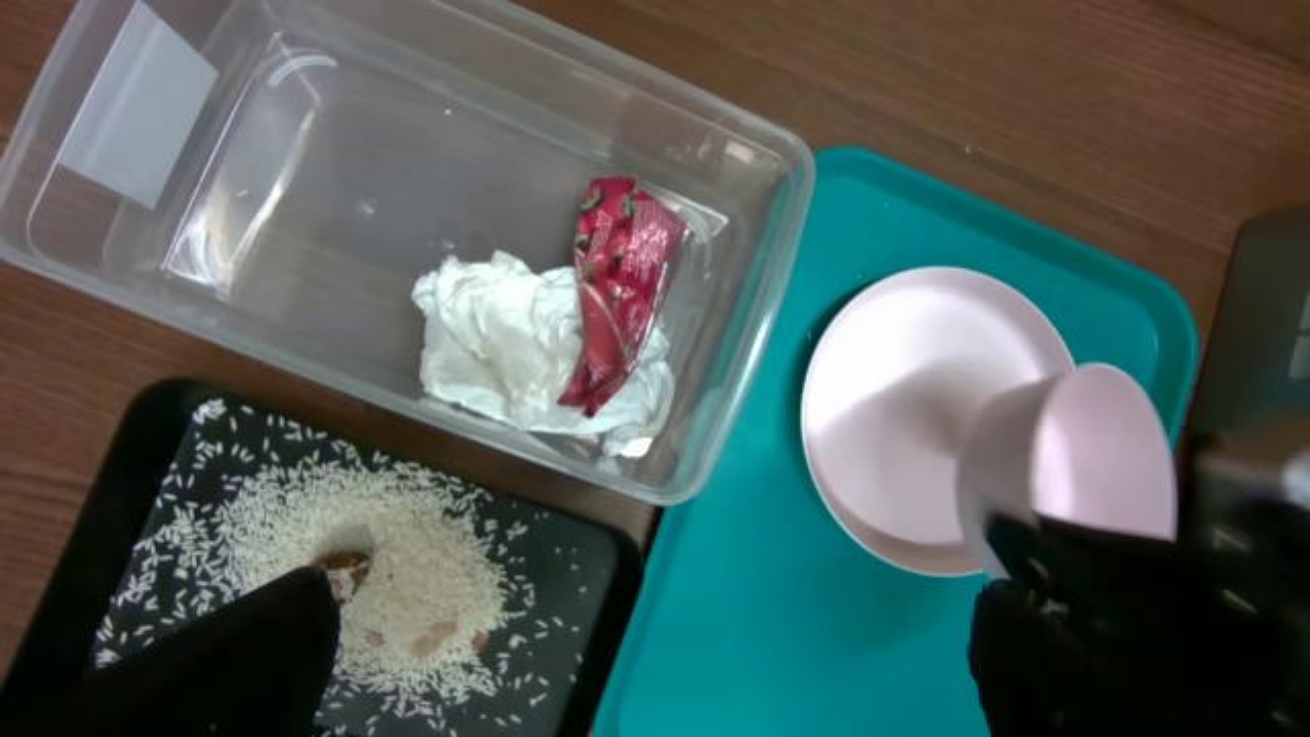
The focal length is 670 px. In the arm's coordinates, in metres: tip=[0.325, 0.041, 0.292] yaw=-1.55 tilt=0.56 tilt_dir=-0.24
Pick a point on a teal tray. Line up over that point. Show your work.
Teal tray: at (793, 641)
Going straight down, the gripper lands at: (577, 480)
Gap right in the image ≈ 0.133 m
Gap up in the image ≈ -0.102 m
Image right, in the arm's axes = (cos(yaw), sin(yaw)) = (cos(-1.55), sin(-1.55)) = (0.021, -1.000)
Image up, in the arm's axes = (-sin(yaw), cos(yaw)) = (1.000, 0.021)
Move = gap right * image right + gap up * image up = 0.133 * (0.021, -1.000) + (-0.102) * (1.000, 0.021) = (-0.099, -0.135) m
Goal = tip + move = (0.325, 0.041) + (-0.099, -0.135) = (0.226, -0.094) m
Distance to move = sqrt((-0.099)^2 + (-0.135)^2) = 0.167 m
Already lined up (within 0.02 m)? 0.167 >= 0.02, so no
